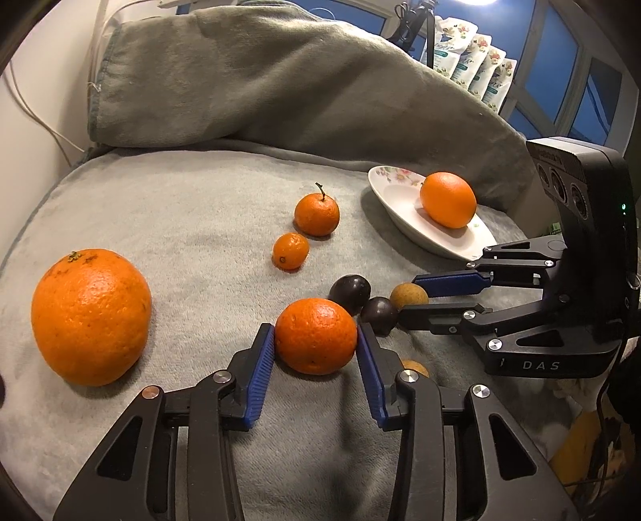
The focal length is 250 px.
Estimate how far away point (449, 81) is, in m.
0.248
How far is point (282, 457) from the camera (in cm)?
8.5
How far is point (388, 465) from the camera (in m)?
0.088
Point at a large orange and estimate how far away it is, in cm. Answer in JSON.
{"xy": [315, 330], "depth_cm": 10.3}
